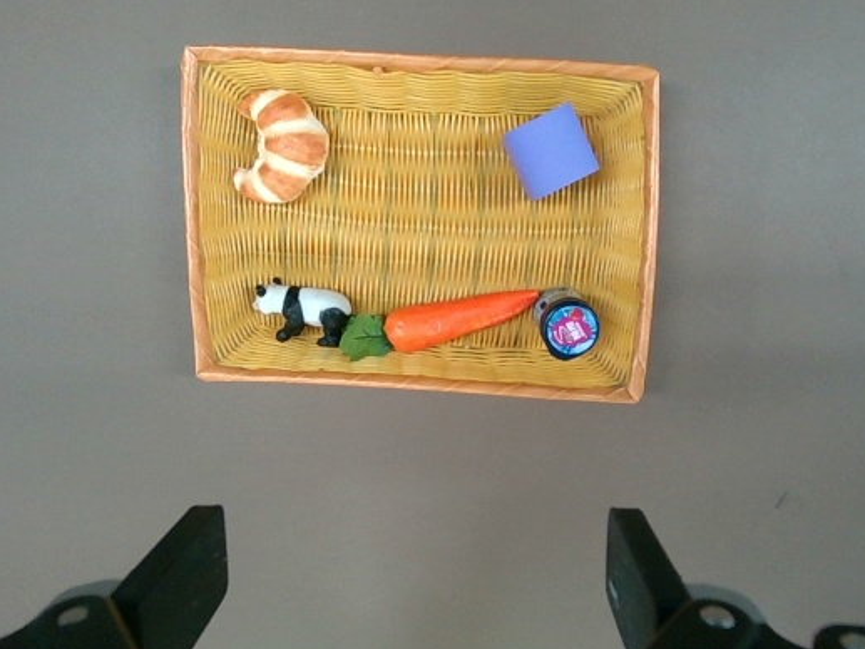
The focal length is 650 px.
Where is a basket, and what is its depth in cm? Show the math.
Location: (415, 214)
Edges: (186, 212), (654, 234)
Size in pixels = √((654 − 186)² + (234 − 212)²) = 469 px
Physical size ≈ 39.8 cm
Depth = focal length × physical size ÷ size in pixels = 650 × 39.8 ÷ 469 = 55.2 cm
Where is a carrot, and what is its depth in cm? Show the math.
Location: (412, 328)
Edges: (385, 334), (531, 304)
Size in pixels = √((531 − 385)² + (334 − 304)²) = 149 px
Physical size ≈ 13.6 cm
Depth = focal length × physical size ÷ size in pixels = 650 × 13.6 ÷ 149 = 59.3 cm
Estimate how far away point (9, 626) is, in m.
0.677
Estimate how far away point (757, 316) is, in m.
0.617
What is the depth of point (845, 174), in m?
0.597
